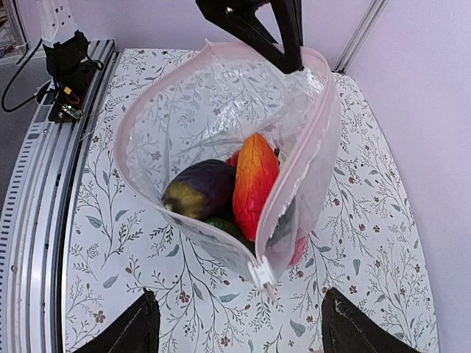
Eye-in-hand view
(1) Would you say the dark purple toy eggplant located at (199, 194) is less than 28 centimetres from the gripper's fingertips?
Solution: yep
